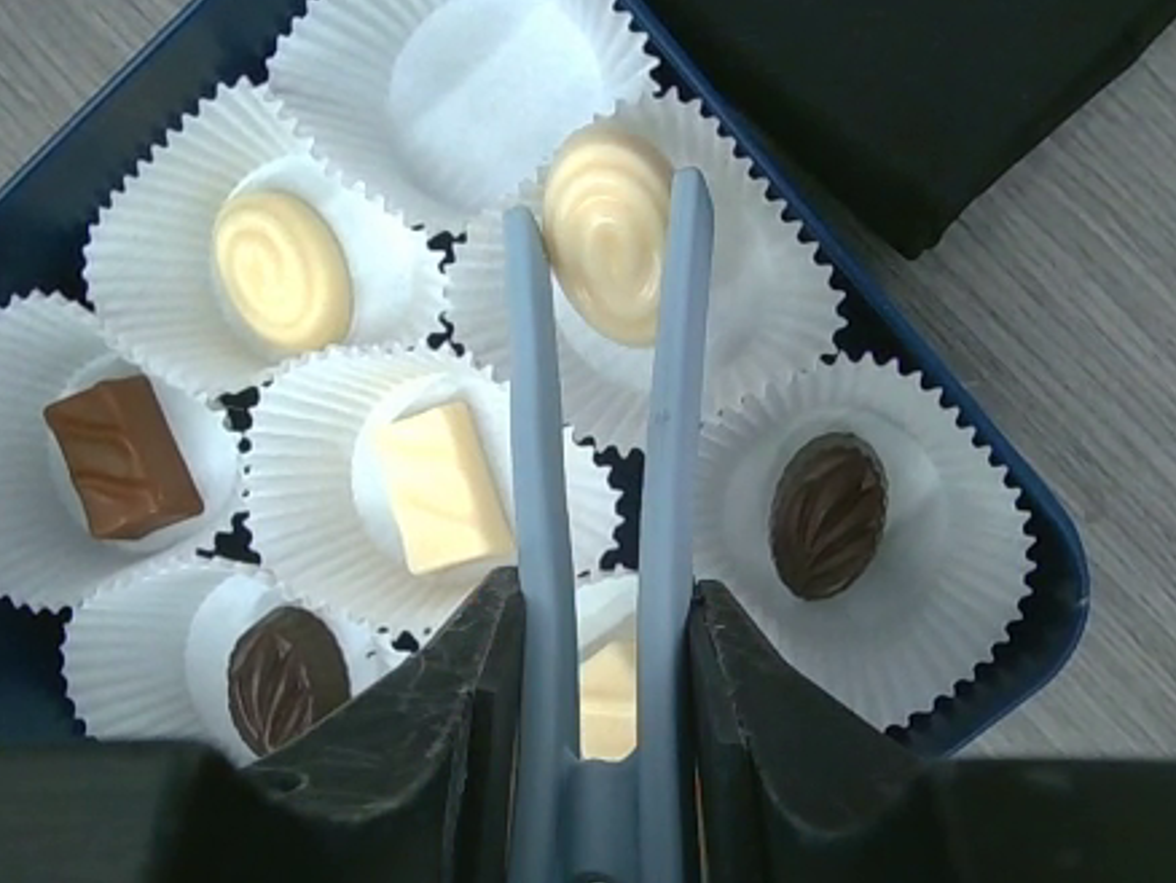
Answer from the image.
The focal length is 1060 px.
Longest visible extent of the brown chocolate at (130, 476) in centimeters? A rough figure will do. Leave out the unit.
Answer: 3
